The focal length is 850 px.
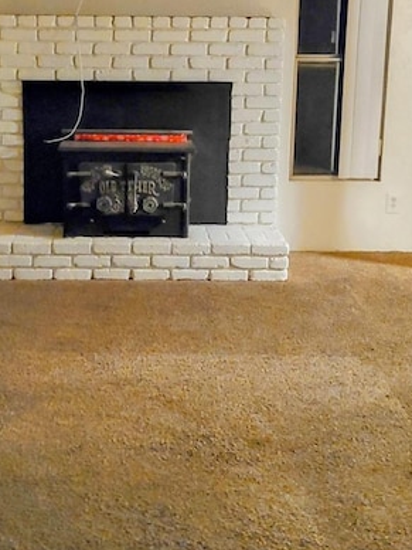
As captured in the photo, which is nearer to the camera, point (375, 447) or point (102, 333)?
point (375, 447)

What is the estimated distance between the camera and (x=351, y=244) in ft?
17.1

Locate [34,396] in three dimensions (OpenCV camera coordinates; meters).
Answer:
(-0.63, 0.44, 3.11)

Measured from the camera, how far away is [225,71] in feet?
15.3

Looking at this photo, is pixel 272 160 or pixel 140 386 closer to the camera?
pixel 140 386

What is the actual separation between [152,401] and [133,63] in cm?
221

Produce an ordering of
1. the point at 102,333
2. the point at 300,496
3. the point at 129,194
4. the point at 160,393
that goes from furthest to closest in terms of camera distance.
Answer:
the point at 129,194
the point at 102,333
the point at 160,393
the point at 300,496

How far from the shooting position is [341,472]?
8.82ft

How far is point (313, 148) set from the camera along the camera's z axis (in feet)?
16.6

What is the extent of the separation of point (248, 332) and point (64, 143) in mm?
1467

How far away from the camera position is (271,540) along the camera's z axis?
92.0 inches

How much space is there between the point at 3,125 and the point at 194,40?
3.80 ft

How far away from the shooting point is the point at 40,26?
4.47m

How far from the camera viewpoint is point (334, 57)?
193 inches

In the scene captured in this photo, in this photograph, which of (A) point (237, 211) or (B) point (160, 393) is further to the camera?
(A) point (237, 211)

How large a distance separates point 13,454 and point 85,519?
440mm

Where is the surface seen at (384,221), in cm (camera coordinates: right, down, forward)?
(106, -33, 520)

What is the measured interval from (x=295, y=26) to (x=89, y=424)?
2852 millimetres

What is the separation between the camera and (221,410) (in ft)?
10.0

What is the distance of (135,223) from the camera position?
4515mm

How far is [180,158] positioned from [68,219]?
68cm

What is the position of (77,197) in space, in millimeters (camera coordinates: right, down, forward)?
(-684, -410, 4437)

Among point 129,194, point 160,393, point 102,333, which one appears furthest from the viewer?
point 129,194
